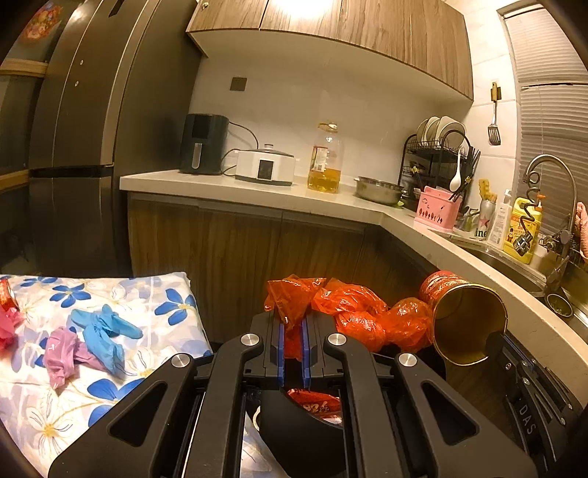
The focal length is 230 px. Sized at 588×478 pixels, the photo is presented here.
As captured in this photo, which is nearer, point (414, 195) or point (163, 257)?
point (163, 257)

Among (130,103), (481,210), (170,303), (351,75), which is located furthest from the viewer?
(351,75)

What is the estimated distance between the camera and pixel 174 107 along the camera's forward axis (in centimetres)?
90.0

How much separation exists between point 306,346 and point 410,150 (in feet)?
4.596

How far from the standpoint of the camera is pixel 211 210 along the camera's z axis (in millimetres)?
724

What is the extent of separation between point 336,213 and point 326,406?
1.846ft

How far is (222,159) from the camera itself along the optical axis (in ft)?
3.588

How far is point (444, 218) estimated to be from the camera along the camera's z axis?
62.9 cm

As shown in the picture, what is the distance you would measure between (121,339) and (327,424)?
290mm

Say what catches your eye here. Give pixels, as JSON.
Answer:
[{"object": "pink scrap", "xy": [7, 327]}, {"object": "flowered cloth", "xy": [92, 353]}, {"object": "purple wad", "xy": [63, 349]}, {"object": "crumpled orange-red bag", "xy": [353, 316]}]

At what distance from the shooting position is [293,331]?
102 millimetres

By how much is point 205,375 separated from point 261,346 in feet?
0.077

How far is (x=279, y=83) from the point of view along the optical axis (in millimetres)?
1053

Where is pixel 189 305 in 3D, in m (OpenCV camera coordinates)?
(-0.180, 0.114, 0.357)

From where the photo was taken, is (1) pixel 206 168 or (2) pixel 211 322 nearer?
(2) pixel 211 322

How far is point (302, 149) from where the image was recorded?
3.855ft

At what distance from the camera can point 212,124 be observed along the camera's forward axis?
36.40 inches

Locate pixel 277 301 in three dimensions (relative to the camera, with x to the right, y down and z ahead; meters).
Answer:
(-0.007, 0.029, 0.108)
